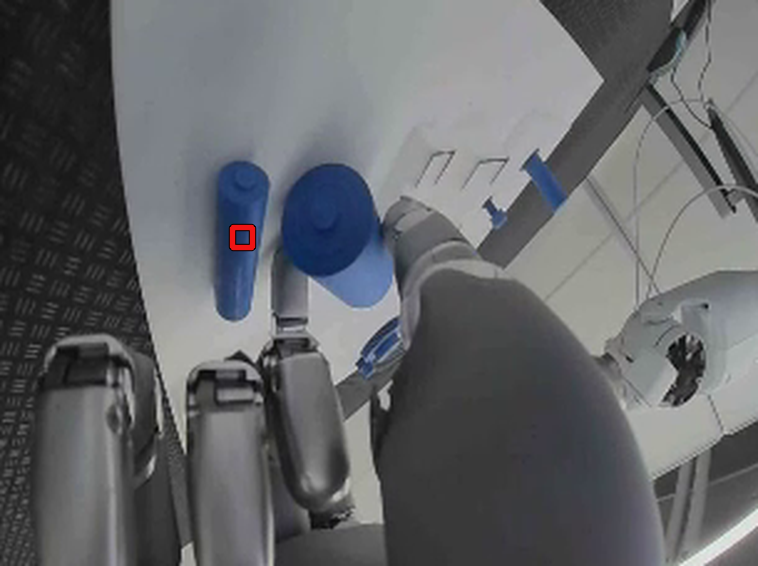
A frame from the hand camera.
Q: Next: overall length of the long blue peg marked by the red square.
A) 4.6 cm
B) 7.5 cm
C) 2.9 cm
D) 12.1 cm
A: A
